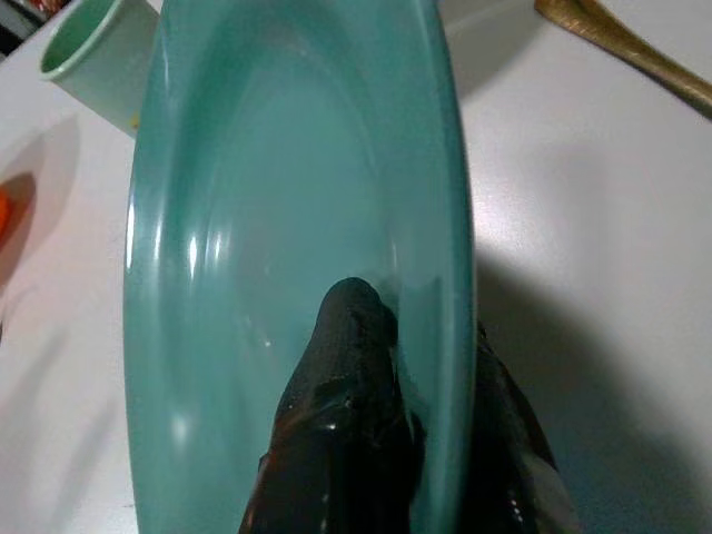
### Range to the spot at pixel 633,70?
About 15.7 cm.

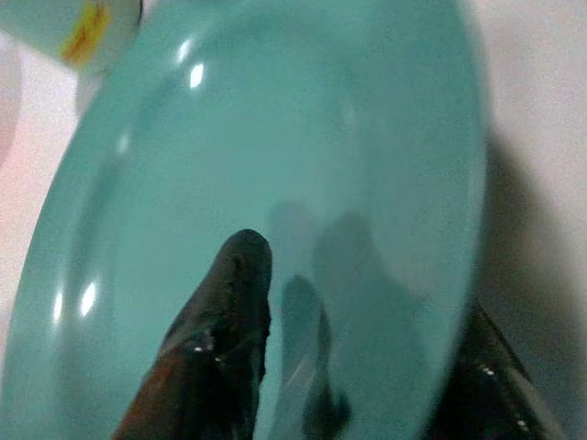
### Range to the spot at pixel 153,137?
About 19.0 cm.

